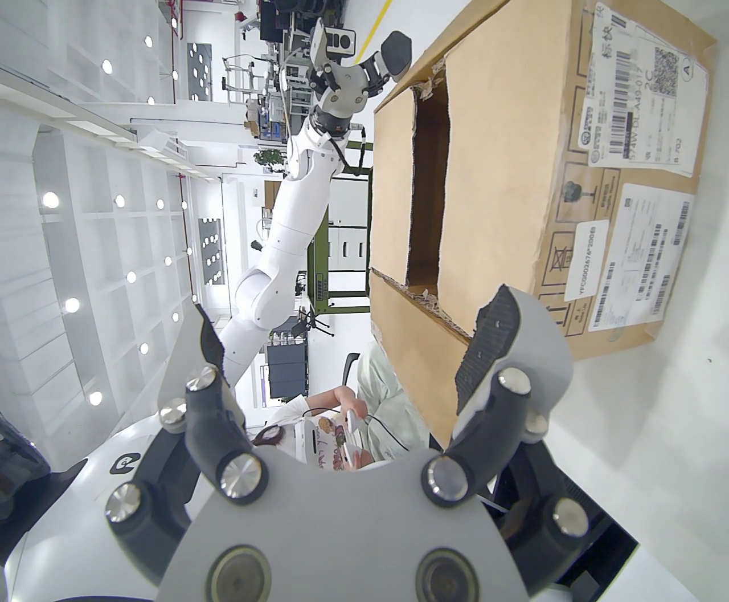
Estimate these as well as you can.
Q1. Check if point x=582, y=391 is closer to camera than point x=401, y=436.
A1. yes

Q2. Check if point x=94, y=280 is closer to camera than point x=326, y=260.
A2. no

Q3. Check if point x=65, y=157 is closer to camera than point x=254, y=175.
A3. yes

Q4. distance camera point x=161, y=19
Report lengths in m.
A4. 4.87

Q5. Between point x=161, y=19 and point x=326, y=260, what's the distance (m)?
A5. 7.52

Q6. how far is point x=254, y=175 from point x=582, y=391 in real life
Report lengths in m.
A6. 6.80

